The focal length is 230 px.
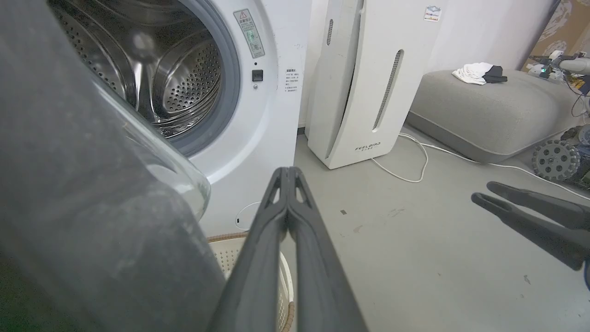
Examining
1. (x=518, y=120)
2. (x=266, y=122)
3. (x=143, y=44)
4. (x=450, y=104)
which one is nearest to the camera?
(x=266, y=122)

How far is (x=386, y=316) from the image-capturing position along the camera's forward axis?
1.773 ft

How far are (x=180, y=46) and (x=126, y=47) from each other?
146 millimetres

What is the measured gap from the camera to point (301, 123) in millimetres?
1161

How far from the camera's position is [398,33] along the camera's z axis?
688 millimetres

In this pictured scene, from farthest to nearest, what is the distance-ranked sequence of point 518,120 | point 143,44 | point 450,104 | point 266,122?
point 450,104, point 518,120, point 143,44, point 266,122

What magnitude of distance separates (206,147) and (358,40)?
1.815 ft

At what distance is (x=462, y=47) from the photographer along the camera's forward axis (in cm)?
127.7

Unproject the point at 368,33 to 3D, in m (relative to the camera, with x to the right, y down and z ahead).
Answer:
(0.227, -0.373, 0.651)

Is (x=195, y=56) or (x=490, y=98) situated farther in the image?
(x=490, y=98)

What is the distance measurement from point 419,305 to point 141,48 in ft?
3.419

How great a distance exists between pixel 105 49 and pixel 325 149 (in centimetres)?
79.9

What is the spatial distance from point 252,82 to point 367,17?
1.383ft

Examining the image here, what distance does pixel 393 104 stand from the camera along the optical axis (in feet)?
2.888

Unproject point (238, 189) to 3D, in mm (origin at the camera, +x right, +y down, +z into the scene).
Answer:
(-133, 76, 570)

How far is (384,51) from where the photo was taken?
2.328 feet

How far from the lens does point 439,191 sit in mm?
932

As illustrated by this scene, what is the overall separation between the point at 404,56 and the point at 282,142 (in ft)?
1.829

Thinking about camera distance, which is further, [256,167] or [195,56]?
[195,56]

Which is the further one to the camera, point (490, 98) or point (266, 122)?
point (490, 98)

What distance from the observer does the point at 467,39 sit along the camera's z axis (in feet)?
4.117

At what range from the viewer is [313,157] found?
1065 millimetres

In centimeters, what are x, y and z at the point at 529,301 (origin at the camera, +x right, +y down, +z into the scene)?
(67.7, 40.1, 57.7)
